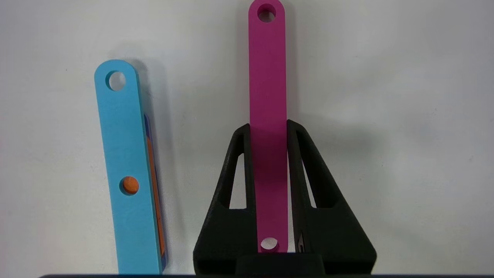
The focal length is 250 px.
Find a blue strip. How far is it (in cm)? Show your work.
Location: (123, 162)
Edge pixels: (107, 170), (149, 165)
Apparent size = sqrt((149 - 107)**2 + (170 - 165)**2) = 42 px
Real size ~ 2.0 cm
Depth = focal length * real size / apparent size = 250 * 2.0 / 42 = 11.9 cm
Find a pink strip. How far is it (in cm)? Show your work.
Location: (268, 88)
Edge pixels: (250, 126), (286, 125)
Apparent size = sqrt((286 - 250)**2 + (126 - 125)**2) = 36 px
Real size ~ 1.7 cm
Depth = focal length * real size / apparent size = 250 * 1.7 / 36 = 11.8 cm
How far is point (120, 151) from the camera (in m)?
0.120
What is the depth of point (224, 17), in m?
0.129
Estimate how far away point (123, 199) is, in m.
0.121
